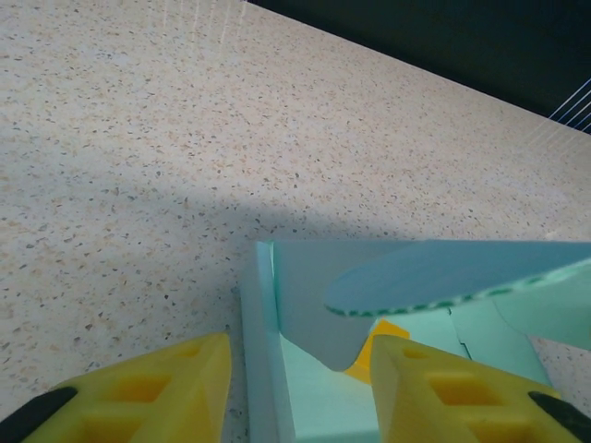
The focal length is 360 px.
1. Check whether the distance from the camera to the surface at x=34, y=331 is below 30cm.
yes
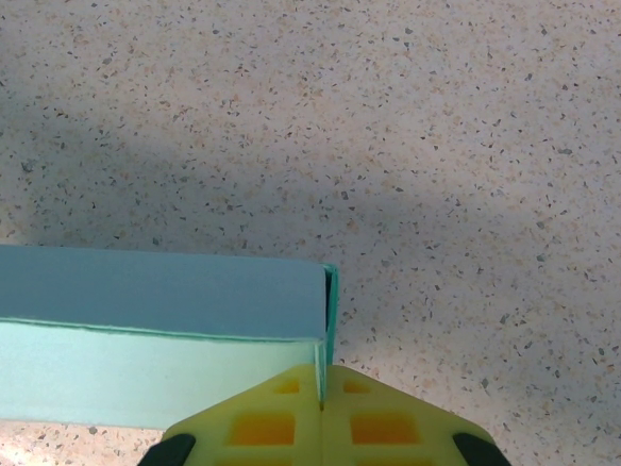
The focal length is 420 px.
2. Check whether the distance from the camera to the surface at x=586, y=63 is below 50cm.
yes
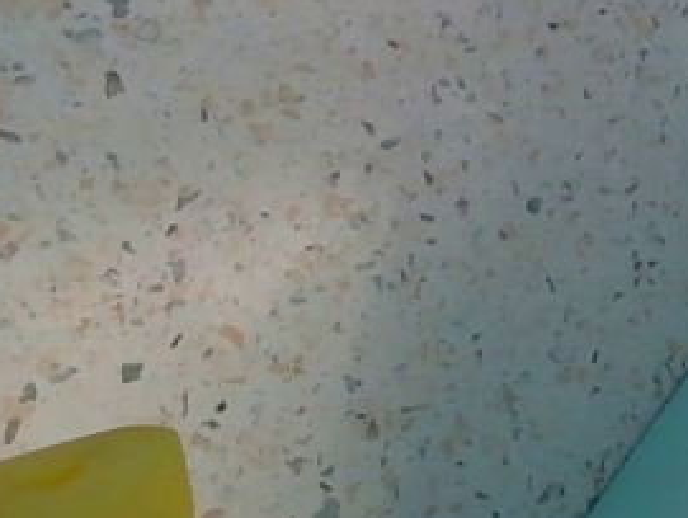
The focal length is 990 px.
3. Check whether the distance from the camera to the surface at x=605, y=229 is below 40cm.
yes
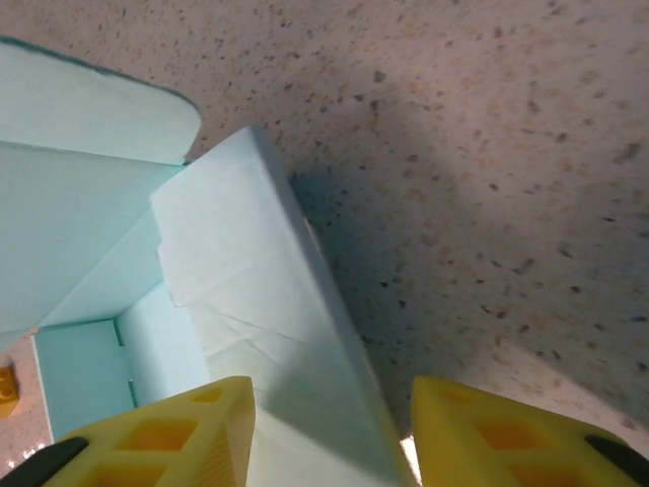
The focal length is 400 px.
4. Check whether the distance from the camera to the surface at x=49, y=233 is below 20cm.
yes
